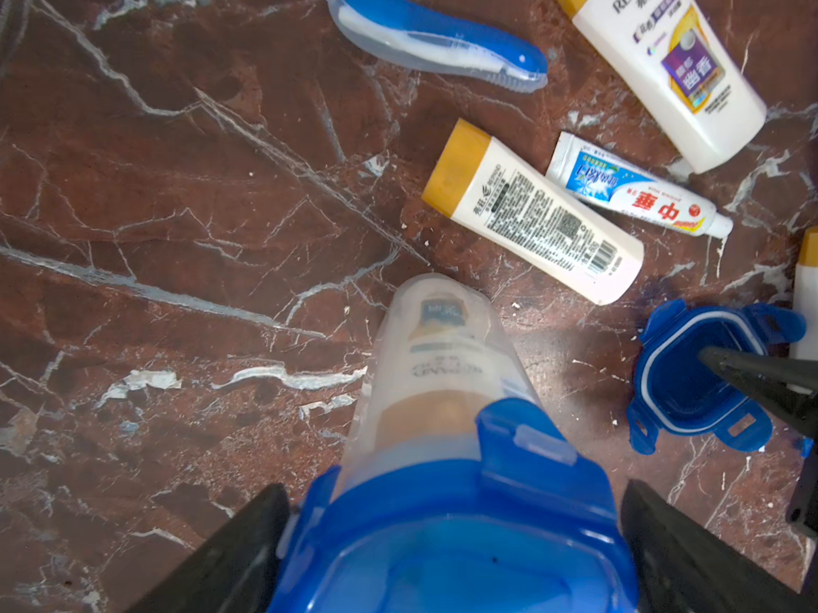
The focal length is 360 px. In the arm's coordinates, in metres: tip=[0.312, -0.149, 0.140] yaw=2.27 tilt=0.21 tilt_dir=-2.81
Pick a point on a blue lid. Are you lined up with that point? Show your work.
Blue lid: at (686, 401)
Going straight down, the gripper lands at: (438, 326)
Gap right in the image ≈ 0.169 m
Gap up in the image ≈ -0.054 m
Image right, in the arm's axes = (cos(yaw), sin(yaw)) = (cos(2.27), sin(2.27)) = (-0.644, 0.765)
Image up, in the arm's axes = (-sin(yaw), cos(yaw)) = (-0.765, -0.644)
Move = gap right · image right + gap up · image up = 0.169 · (-0.644, 0.765) + (-0.054) · (-0.765, -0.644) = (-0.068, 0.164) m
Goal = tip + move = (0.312, -0.149) + (-0.068, 0.164) = (0.244, 0.015) m
Length of the move = √((-0.068)² + 0.164²) = 0.178 m
Lined up (within 0.02 m)? 0.178 ≥ 0.02, so no
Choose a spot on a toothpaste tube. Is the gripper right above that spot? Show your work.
Toothpaste tube: at (612, 184)
Going straight down, the gripper lands at: (438, 326)
Gap right in the image ≈ 0.095 m
Gap up in the image ≈ 0.078 m
Image right, in the arm's axes = (cos(yaw), sin(yaw)) = (cos(2.27), sin(2.27)) = (-0.644, 0.765)
Image up, in the arm's axes = (-sin(yaw), cos(yaw)) = (-0.765, -0.644)
Move = gap right · image right + gap up · image up = 0.095 · (-0.644, 0.765) + 0.078 · (-0.765, -0.644) = (-0.121, 0.022) m
Goal = tip + move = (0.312, -0.149) + (-0.121, 0.022) = (0.191, -0.127) m
Length of the move = √((-0.121)² + 0.022²) = 0.123 m
Lined up (within 0.02 m)? 0.123 ≥ 0.02, so no
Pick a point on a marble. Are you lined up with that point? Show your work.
Marble: at (193, 226)
Going straight down, the gripper lands at: (438, 326)
Gap right in the image ≈ -0.133 m
Gap up in the image ≈ 0.058 m
Image right, in the arm's axes = (cos(yaw), sin(yaw)) = (cos(2.27), sin(2.27)) = (-0.644, 0.765)
Image up, in the arm's axes = (-sin(yaw), cos(yaw)) = (-0.765, -0.644)
Move = gap right · image right + gap up · image up = -0.133 · (-0.644, 0.765) + 0.058 · (-0.765, -0.644) = (0.041, -0.139) m
Goal = tip + move = (0.312, -0.149) + (0.041, -0.139) = (0.353, -0.288) m
Length of the move = √(0.041² + (-0.139)²) = 0.145 m
Lined up (within 0.02 m)? 0.145 ≥ 0.02, so no
